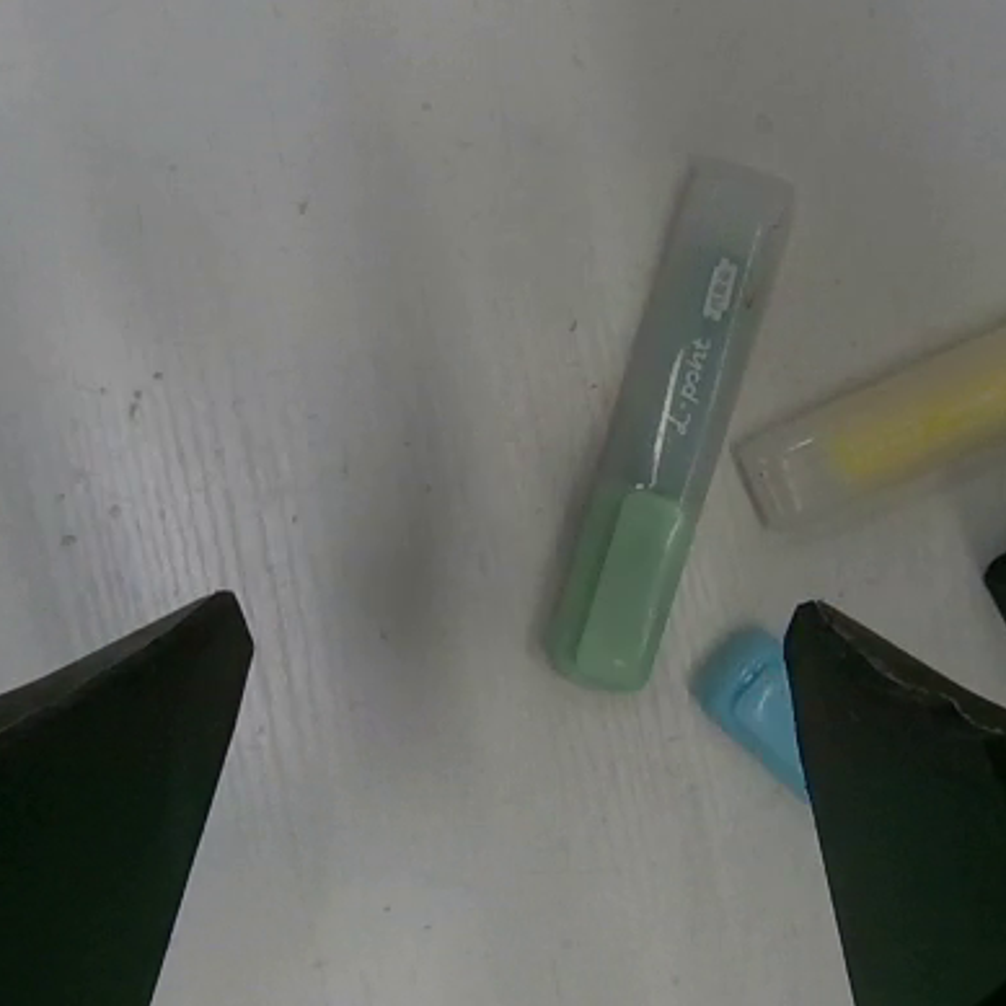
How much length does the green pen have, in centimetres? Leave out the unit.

11.9

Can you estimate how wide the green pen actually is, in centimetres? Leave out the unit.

2.4

